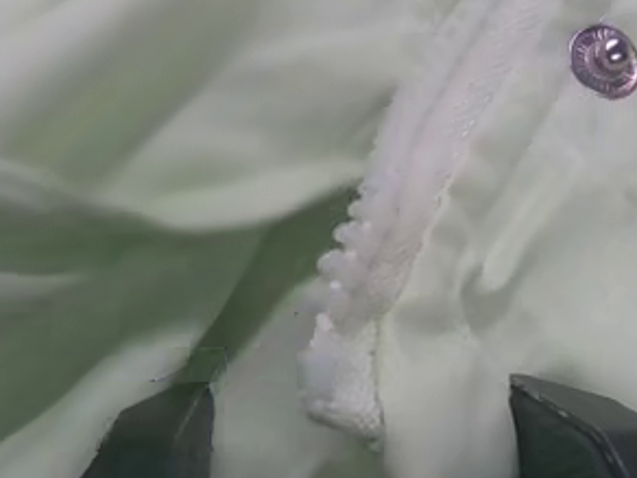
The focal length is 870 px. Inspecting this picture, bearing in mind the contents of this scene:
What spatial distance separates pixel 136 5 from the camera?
0.326 feet

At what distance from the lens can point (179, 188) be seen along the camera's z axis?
0.328 ft

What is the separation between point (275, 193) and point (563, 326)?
3.7 cm

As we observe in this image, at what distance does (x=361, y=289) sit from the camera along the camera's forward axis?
93 mm

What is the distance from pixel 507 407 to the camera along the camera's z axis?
0.304 ft

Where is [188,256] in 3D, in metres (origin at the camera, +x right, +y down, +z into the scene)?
(-0.015, 0.002, 0.099)

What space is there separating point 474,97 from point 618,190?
2.2cm

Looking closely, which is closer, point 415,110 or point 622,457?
point 622,457

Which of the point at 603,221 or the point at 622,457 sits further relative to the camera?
the point at 603,221

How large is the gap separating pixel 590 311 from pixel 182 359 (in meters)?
0.048

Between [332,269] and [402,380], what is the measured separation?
0.048 ft

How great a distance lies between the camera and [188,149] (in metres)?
0.101

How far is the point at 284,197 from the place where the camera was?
0.102 meters

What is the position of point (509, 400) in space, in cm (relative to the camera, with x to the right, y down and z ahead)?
(2.0, 1.8, 9.3)

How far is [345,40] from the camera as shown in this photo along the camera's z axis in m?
0.110

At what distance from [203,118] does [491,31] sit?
1.44 inches

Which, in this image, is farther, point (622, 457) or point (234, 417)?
point (234, 417)

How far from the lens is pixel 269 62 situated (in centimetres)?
10.6

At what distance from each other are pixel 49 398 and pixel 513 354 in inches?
2.08

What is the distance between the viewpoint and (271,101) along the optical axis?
0.344ft

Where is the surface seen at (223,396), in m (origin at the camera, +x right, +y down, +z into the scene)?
(-0.011, 0.018, 0.098)
